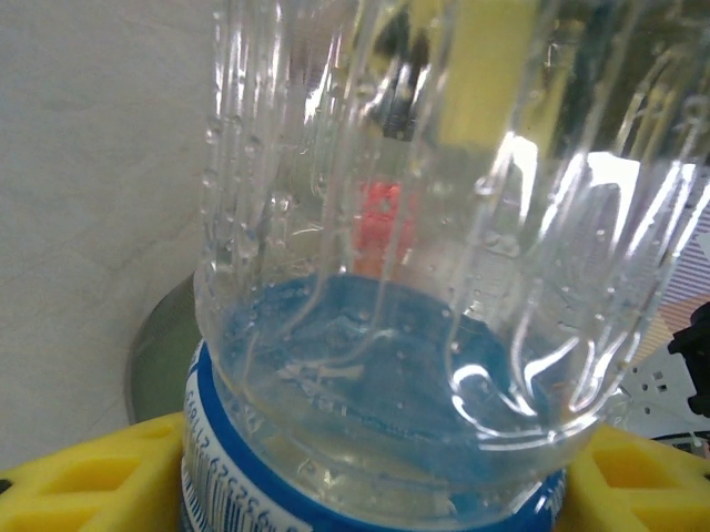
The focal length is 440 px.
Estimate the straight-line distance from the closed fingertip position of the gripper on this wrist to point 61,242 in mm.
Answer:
359

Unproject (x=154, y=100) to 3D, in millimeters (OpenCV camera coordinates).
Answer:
(-214, -185, 478)

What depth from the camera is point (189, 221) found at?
0.45 metres

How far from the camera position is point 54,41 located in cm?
42.1

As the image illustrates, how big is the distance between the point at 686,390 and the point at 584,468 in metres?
0.35

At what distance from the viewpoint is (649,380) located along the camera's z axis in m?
0.35

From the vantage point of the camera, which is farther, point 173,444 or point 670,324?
point 670,324

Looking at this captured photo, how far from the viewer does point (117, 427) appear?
1.091 feet

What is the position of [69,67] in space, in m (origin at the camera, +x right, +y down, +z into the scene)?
(-0.273, -0.196, 0.421)

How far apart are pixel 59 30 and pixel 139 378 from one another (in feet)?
1.17

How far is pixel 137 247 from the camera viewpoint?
0.40 m

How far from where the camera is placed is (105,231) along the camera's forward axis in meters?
0.39

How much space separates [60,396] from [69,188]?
0.18 m

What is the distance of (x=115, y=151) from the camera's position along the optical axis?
16.57 inches

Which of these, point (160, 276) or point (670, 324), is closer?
point (160, 276)

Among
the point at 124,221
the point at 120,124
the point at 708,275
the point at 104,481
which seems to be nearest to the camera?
the point at 104,481

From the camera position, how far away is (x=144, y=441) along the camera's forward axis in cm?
7.5

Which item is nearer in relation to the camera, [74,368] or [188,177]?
[74,368]

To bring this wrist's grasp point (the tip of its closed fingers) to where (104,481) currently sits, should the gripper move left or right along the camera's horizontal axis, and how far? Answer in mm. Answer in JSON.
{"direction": "left", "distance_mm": 36}

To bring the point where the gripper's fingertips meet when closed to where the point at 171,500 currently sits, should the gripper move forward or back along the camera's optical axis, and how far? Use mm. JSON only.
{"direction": "back", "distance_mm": 18}

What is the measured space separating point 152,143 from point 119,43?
0.415 feet

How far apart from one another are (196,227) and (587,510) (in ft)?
1.45

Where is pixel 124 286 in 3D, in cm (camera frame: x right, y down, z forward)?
(-19.5, 1.7, 37.8)

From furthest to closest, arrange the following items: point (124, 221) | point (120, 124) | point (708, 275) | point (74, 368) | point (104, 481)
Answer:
point (708, 275)
point (120, 124)
point (124, 221)
point (74, 368)
point (104, 481)

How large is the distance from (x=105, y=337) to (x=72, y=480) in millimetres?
320

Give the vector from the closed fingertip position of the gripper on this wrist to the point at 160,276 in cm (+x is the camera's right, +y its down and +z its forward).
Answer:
(-17.6, -2.7, 31.1)

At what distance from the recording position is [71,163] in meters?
0.39
